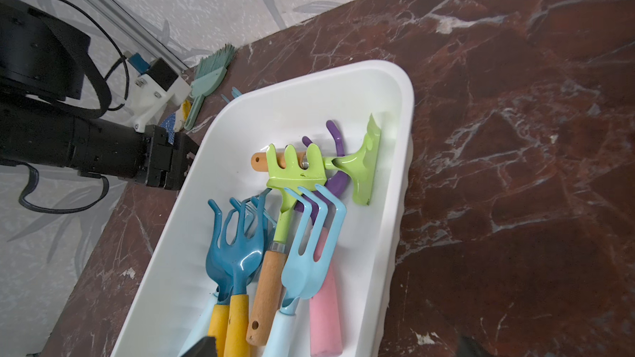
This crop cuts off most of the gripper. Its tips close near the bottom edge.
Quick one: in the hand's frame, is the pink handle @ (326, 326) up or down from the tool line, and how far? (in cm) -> 7.2 cm down.
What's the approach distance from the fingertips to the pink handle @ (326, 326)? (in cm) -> Approx. 6.8 cm.
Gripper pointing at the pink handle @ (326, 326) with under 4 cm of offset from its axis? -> No
